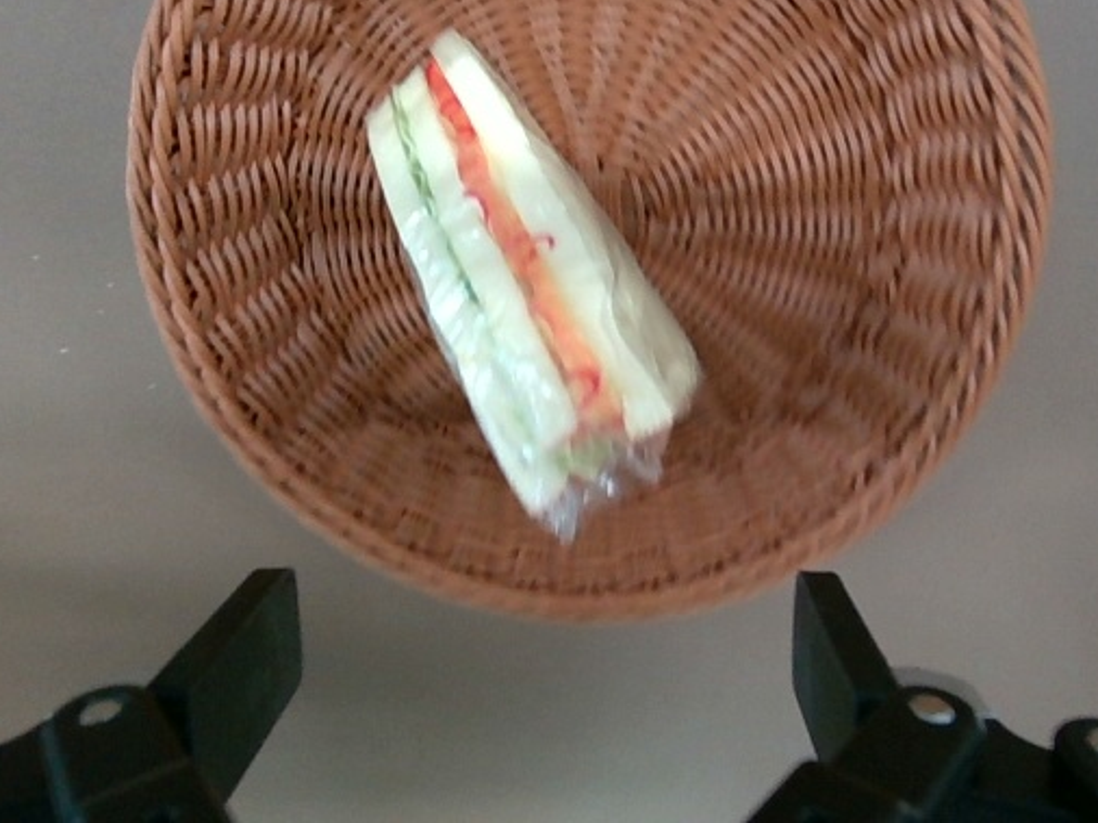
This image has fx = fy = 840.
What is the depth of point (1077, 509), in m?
0.36
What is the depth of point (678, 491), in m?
0.33
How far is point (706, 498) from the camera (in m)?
0.33
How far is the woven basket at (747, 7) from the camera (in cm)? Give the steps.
Actual size ≈ 28.7 cm
Edge pixels: (131, 199), (1047, 199)
Apparent size = 1047 - 131 = 916 px
Depth = focal length * actual size / apparent size = 840 * 28.7 / 916 = 26.3 cm
